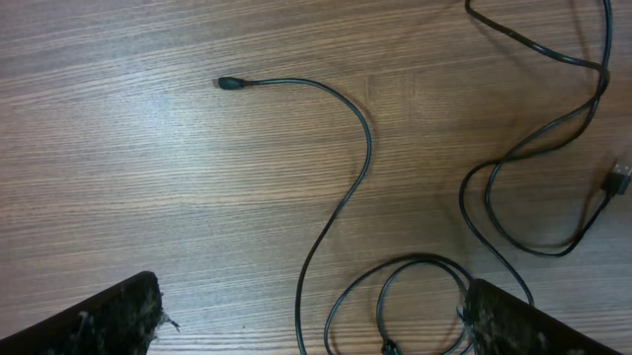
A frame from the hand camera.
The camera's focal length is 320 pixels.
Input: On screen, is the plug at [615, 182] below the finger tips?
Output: No.
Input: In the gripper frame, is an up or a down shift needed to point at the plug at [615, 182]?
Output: Down.
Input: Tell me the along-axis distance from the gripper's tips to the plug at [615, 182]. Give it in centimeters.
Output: 17 centimeters.
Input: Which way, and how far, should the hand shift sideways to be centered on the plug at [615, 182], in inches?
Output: Right: 10 inches.
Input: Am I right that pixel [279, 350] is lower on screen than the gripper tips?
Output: Yes.
